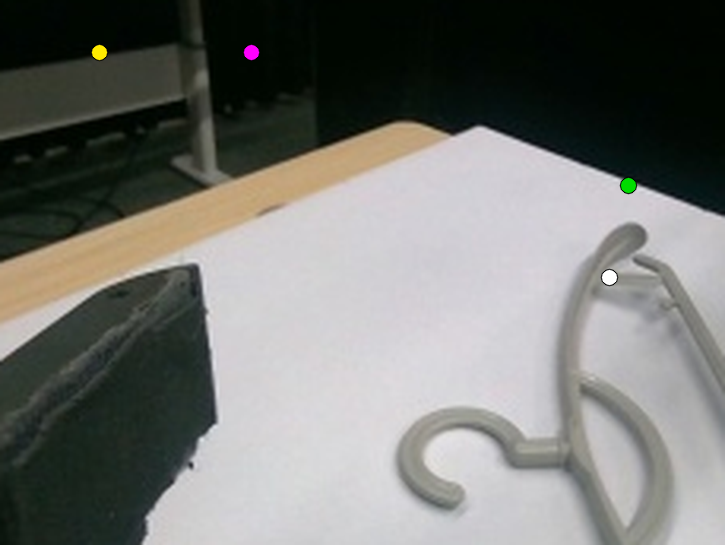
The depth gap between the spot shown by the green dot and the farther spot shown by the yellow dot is 154 cm.
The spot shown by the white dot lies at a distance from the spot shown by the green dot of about 17 cm.
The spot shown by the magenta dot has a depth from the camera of 258 cm.
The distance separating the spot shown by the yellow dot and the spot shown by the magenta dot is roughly 58 cm.
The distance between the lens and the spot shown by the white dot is 48 cm.
